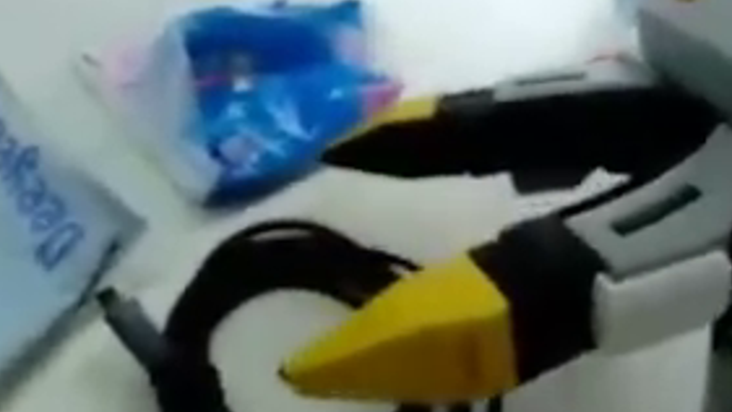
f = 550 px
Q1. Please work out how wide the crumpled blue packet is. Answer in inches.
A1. About 3.0 in

